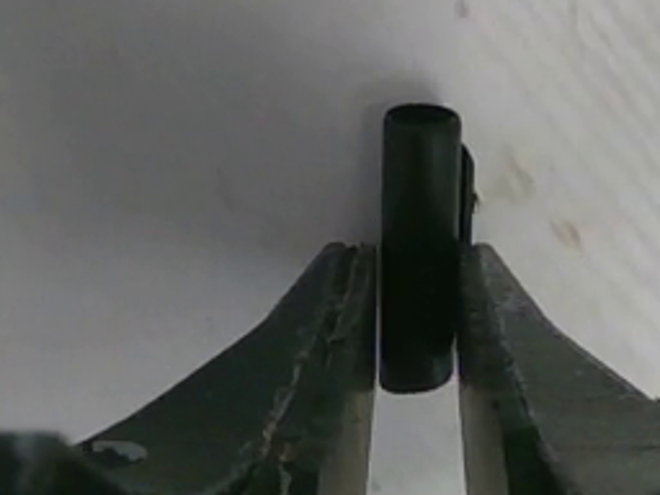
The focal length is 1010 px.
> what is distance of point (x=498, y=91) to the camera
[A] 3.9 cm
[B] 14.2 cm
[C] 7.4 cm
B
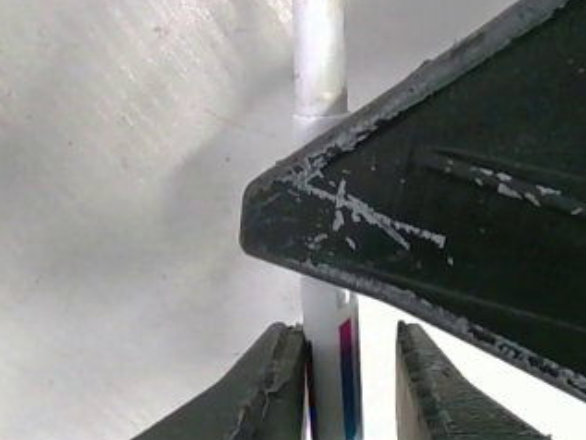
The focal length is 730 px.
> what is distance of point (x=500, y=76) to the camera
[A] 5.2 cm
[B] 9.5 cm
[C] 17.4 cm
B
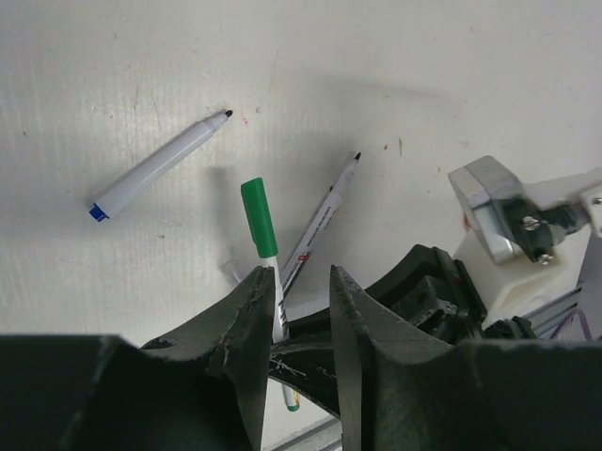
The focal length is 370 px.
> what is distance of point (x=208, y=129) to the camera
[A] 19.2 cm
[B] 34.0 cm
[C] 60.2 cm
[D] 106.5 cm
A
